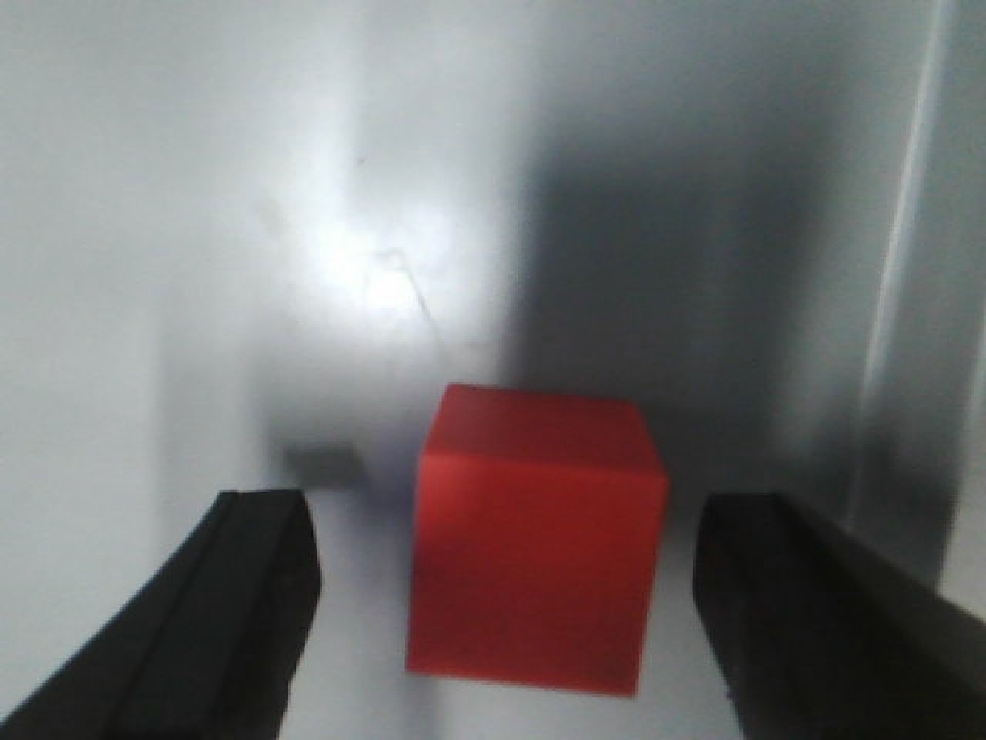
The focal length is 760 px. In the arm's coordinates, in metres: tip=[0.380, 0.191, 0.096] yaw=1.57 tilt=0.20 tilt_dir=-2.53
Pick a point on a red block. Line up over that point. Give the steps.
Red block: at (543, 489)
Going straight down, the gripper lands at: (493, 535)
Gap right in the picture ≈ 0.008 m
Gap up in the picture ≈ 0.013 m
Picture right, in the arm's axes = (cos(yaw), sin(yaw)) = (cos(1.57), sin(1.57)) = (0.001, 1.000)
Picture up, in the arm's axes = (-sin(yaw), cos(yaw)) = (-1.000, 0.001)
Move = gap right · picture right + gap up · picture up = 0.008 · (0.001, 1.000) + 0.013 · (-1.000, 0.001) = (-0.013, 0.008) m
Target = tip + move = (0.380, 0.191) + (-0.013, 0.008) = (0.367, 0.199) m
Distance to move = √((-0.013)² + 0.008²) = 0.015 m
Lined up already (within 0.02 m)? 0.015 < 0.02, so yes
